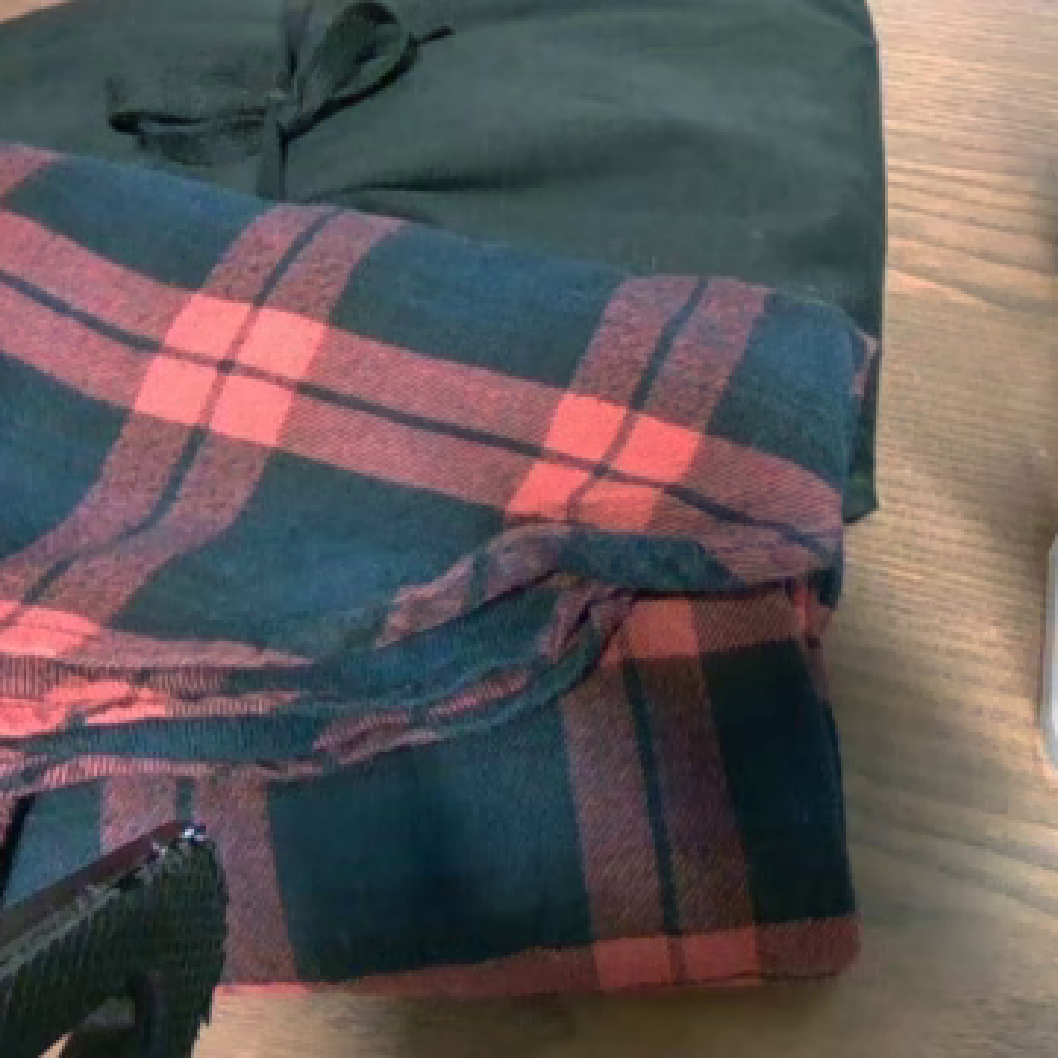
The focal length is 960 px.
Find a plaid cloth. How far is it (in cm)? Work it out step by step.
Position in the image: (236, 495)
Edges: (292, 207), (292, 985)
Apparent size = 985 - 207 = 778 px
Real size ≈ 15.4 cm
Depth = focal length × real size / apparent size = 960 × 15.4 / 778 = 19.0 cm
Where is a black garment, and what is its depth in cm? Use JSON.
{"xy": [642, 133], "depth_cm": 24.6}
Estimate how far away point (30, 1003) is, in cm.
6.9
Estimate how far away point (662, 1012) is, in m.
0.18
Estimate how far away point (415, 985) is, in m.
0.16
